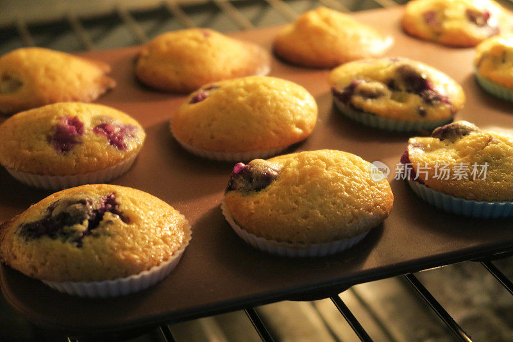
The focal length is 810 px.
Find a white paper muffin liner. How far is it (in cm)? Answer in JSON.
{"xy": [122, 282], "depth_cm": 33.6}
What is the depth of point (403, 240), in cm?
36.7
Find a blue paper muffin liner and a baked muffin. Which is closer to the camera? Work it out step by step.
Blue paper muffin liner: pixel (387, 121), depth ≈ 44.1 cm
Baked muffin: pixel (306, 202), depth ≈ 36.0 cm
Compare the depths: 36.0 < 44.1
Answer: baked muffin
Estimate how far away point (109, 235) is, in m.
0.344
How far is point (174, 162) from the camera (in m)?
0.425
